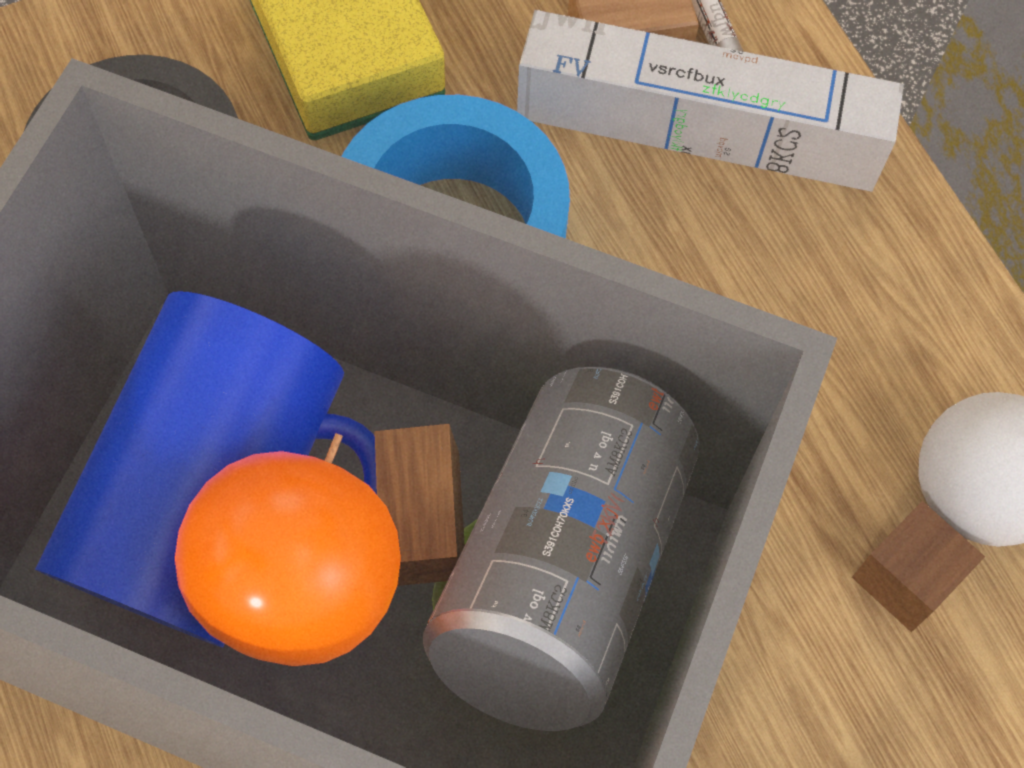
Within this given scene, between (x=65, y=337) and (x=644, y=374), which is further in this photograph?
(x=65, y=337)

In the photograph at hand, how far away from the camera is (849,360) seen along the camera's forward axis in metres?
0.69

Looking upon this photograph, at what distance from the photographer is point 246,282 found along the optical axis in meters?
0.65

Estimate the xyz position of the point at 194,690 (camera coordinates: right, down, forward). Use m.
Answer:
(-0.098, 0.095, 0.454)

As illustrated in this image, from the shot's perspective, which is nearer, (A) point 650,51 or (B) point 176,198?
(B) point 176,198

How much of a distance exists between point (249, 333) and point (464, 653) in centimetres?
13.9

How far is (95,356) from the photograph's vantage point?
2.111ft

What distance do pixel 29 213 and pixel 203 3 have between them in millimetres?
267

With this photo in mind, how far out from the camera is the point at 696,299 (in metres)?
0.51

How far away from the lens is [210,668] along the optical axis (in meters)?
0.62

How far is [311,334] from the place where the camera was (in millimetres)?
670

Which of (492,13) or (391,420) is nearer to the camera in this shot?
(391,420)

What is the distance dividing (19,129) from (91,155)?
0.616 feet

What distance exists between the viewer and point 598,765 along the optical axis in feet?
2.00

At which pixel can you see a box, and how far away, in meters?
[708, 100], 0.696 meters

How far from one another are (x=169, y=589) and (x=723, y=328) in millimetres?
213

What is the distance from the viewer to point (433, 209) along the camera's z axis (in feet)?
1.72

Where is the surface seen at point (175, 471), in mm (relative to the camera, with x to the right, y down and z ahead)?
(-118, 31, 513)

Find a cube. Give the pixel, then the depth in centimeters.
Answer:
(917, 566), 61.7 centimeters
